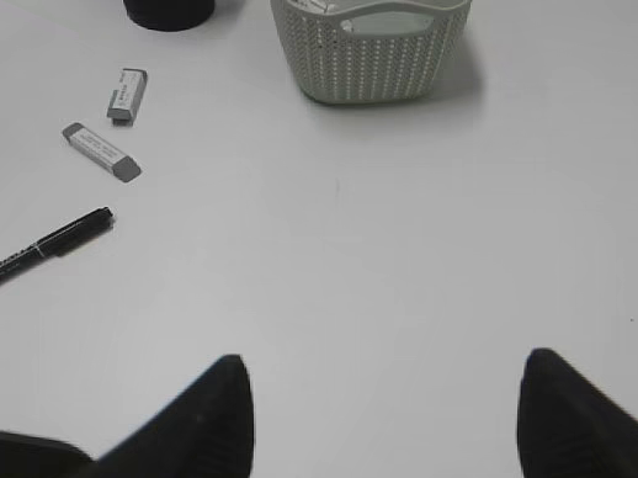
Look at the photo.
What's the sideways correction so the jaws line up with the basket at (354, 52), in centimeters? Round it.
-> Left by 2cm
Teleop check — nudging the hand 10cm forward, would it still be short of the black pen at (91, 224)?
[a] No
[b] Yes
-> [b] Yes
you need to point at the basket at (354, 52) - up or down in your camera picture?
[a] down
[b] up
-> [b] up
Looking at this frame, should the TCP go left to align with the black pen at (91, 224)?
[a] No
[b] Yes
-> [b] Yes
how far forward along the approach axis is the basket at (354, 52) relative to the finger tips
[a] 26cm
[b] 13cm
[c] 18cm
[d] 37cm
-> [d] 37cm
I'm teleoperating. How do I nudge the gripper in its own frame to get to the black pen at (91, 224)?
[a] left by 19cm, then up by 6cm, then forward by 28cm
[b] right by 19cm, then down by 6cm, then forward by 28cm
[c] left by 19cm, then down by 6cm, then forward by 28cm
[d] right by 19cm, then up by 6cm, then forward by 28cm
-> [c] left by 19cm, then down by 6cm, then forward by 28cm
